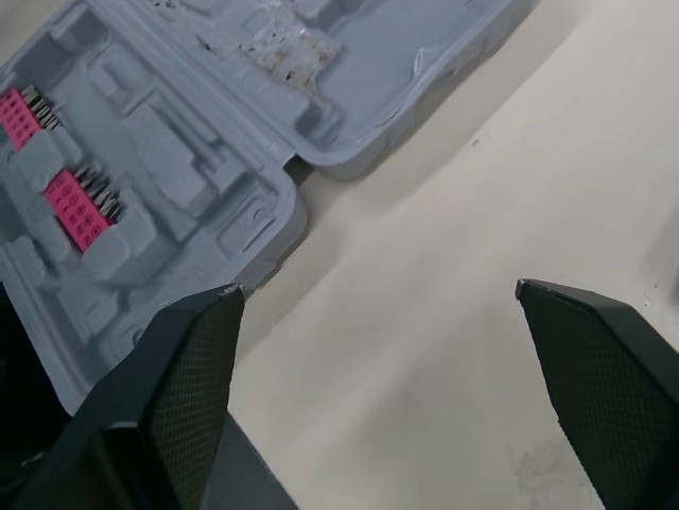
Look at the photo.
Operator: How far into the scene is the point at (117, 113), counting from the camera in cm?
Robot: 21.3 centimeters.
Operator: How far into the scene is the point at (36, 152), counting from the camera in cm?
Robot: 20.4 centimeters.
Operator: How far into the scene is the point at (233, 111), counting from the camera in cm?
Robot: 17.9 centimeters.
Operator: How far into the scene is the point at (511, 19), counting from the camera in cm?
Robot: 15.7 centimeters.
